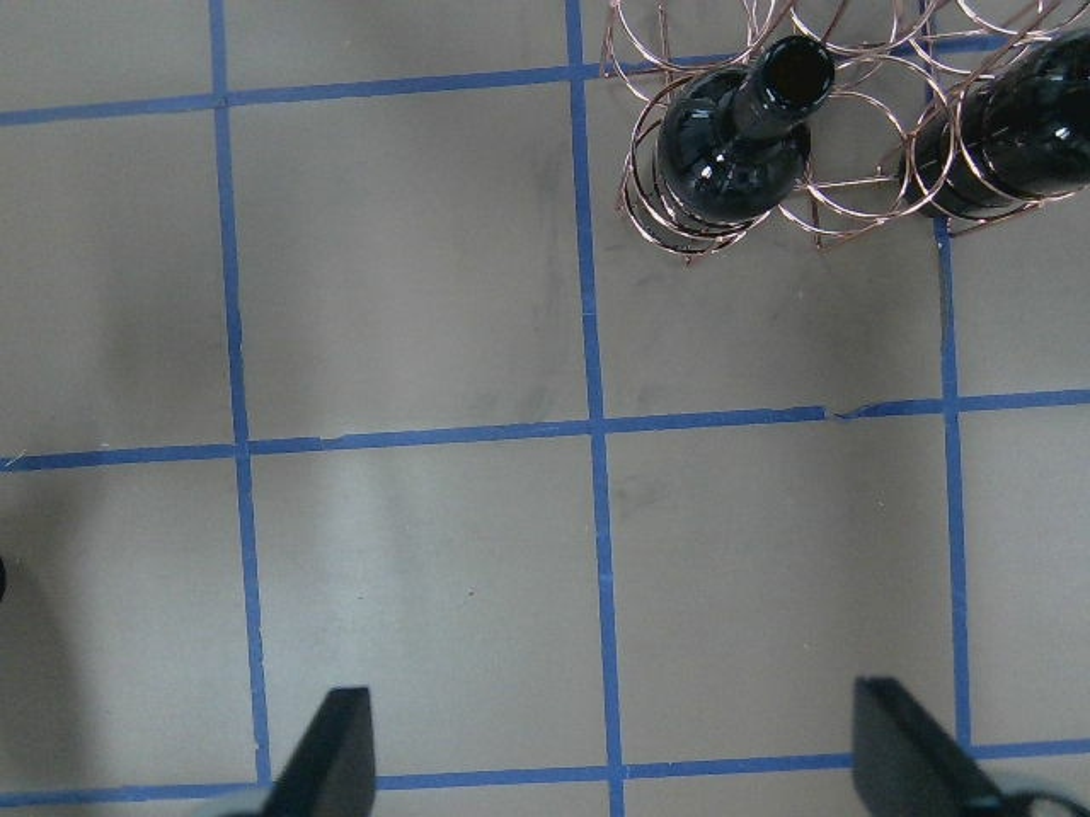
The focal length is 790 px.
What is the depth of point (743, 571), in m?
0.537
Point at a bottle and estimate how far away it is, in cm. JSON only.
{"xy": [733, 152], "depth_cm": 35.0}
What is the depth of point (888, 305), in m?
0.528
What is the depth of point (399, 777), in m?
0.548
